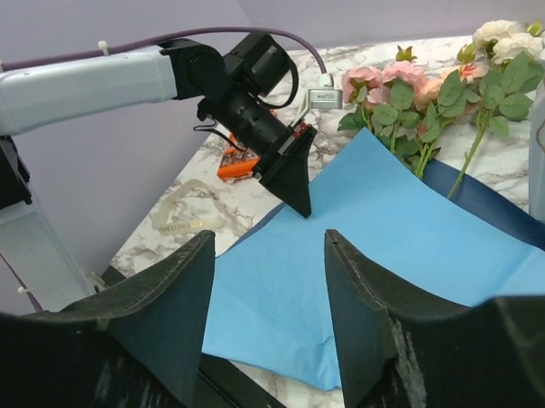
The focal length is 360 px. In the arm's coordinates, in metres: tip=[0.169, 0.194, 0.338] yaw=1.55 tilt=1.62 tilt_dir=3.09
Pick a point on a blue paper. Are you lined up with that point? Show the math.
Blue paper: pixel (268, 317)
Where the gripper would land if lowered straight down: (422, 406)
Error right in the image ≈ -0.146 m
Error up in the image ≈ 0.101 m
Image right, in the arm's axes = (cos(yaw), sin(yaw)) = (cos(1.55), sin(1.55)) = (0.021, 1.000)
Image up, in the arm's axes = (-sin(yaw), cos(yaw)) = (-1.000, 0.021)
Move = error right * image right + error up * image up = -0.146 * (0.021, 1.000) + 0.101 * (-1.000, 0.021) = (-0.104, -0.144) m
Target = tip + move = (0.169, 0.194) + (-0.104, -0.144) = (0.065, 0.050) m
Distance to move = sqrt((-0.104)^2 + (-0.144)^2) = 0.178 m
Lined up (within 0.02 m)? 0.178 >= 0.02, so no
